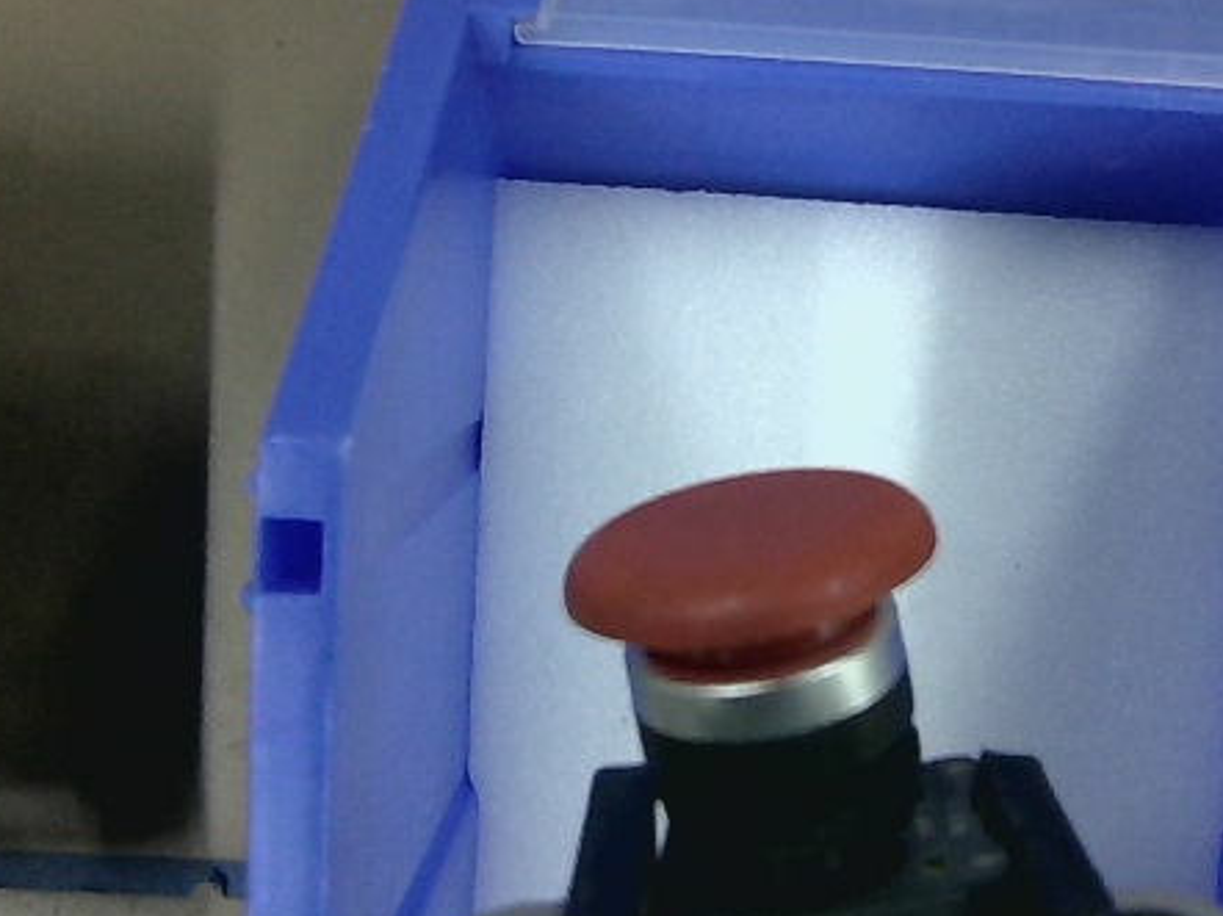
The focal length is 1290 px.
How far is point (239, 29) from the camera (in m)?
0.303
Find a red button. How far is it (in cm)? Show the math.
Position in the image: (759, 568)
Endpoints: (568, 591), (932, 552)
Span in pixels = sqrt((932 - 568)^2 + (591 - 552)^2) = 366 px
True span: about 4.1 cm
Distance from the camera = focal length * true span / span in pixels = 1290 * 4.1 / 366 = 14.5 cm
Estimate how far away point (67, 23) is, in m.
0.302
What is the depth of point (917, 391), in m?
0.287
